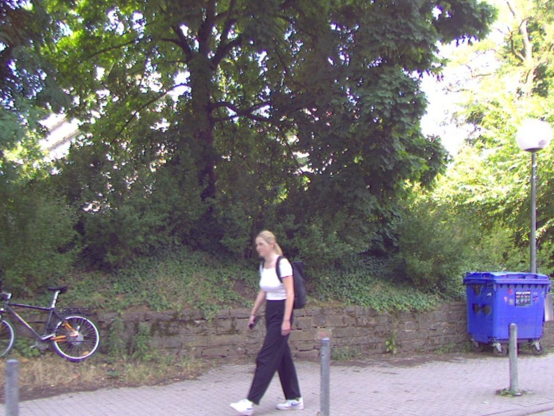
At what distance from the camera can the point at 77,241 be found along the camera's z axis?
772cm

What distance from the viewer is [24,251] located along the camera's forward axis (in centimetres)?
709

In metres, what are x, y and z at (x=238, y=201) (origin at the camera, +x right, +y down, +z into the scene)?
(-0.66, -0.10, 9.36)

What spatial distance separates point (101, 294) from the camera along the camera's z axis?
7488mm

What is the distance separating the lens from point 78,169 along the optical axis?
8.89 meters

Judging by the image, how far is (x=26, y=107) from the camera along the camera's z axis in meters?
6.23

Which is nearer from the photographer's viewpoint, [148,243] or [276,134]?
[148,243]

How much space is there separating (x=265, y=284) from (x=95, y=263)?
11.7 ft

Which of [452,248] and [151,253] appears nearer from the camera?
[151,253]

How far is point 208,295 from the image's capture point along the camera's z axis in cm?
810

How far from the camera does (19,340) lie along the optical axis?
6.55 m

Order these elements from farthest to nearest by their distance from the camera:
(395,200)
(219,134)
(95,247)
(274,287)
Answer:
(219,134)
(395,200)
(95,247)
(274,287)

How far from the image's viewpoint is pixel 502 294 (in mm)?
9813

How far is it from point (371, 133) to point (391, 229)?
9.46 feet

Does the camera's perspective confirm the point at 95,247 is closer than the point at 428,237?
Yes

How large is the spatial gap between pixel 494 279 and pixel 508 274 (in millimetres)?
267

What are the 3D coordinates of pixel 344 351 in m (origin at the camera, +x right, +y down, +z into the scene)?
(1.05, 2.16, 8.82)

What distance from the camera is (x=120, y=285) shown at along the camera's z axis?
7.95 m

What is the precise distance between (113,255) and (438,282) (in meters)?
5.94

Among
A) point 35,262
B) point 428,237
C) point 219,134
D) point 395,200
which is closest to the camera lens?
point 35,262

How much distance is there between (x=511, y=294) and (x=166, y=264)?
576cm

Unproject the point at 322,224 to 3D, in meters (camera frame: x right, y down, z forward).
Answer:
(0.75, 0.29, 9.81)

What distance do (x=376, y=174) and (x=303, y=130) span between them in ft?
4.75
